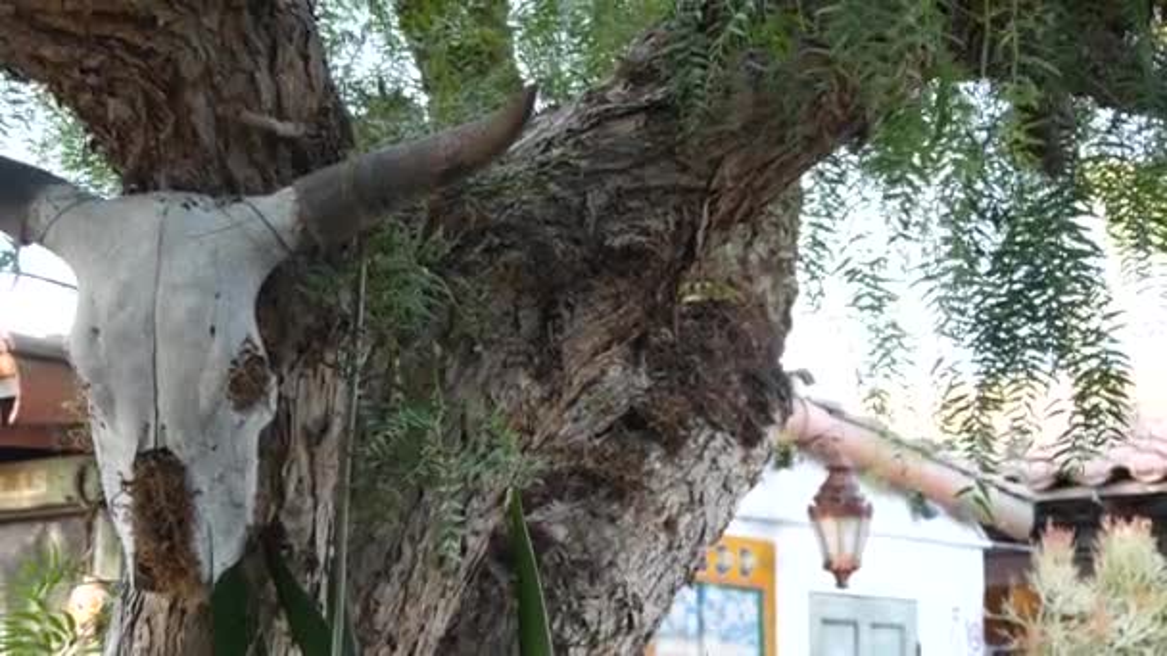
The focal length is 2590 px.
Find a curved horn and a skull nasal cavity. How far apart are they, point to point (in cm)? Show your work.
Curved horn: at (402, 173), depth ~ 337.0 cm
Skull nasal cavity: at (162, 524), depth ~ 326.1 cm
Difference in the image plane ~ 53.7 cm
Depth difference = 337.0 - 326.1 = 10.9 cm
Distance = sqrt(difference in the image plane**2 + depth difference**2) = sqrt(53.7**2 + 10.9**2) = 54.8 cm
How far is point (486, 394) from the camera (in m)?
4.000
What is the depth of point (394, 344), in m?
3.708
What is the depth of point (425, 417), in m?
3.665
